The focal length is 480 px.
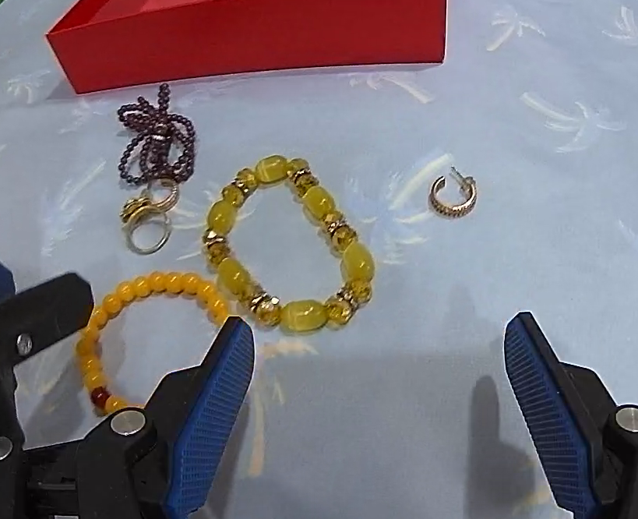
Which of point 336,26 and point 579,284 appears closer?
point 579,284

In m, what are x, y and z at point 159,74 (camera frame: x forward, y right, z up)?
(0.258, -0.097, 0.105)

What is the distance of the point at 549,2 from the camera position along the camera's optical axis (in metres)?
0.262

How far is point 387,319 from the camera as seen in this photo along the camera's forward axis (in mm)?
153

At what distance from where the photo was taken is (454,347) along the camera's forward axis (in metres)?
0.142

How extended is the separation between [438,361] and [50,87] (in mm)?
306

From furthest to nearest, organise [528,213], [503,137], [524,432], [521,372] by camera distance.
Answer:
[503,137], [528,213], [524,432], [521,372]

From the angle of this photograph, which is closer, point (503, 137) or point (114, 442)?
point (114, 442)

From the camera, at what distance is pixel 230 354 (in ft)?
0.349

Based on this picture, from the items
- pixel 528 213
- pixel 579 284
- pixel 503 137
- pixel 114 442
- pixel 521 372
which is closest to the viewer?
pixel 114 442

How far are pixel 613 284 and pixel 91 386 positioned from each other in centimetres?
18.1

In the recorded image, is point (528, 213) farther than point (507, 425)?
Yes

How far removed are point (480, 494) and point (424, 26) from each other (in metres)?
0.207

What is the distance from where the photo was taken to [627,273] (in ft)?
0.468

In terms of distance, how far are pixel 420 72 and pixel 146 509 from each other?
22.5 centimetres

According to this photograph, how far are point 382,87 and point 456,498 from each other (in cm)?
18.5

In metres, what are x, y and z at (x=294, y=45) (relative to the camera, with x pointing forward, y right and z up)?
(0.234, -0.015, 0.111)

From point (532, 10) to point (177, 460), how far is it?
308 millimetres

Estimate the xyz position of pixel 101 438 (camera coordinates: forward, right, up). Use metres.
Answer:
(0.075, -0.039, -0.032)

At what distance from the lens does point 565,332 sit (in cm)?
13.7

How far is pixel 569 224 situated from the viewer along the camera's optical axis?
0.522 feet

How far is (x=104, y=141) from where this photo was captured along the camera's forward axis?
0.765 ft

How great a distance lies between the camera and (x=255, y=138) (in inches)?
8.45
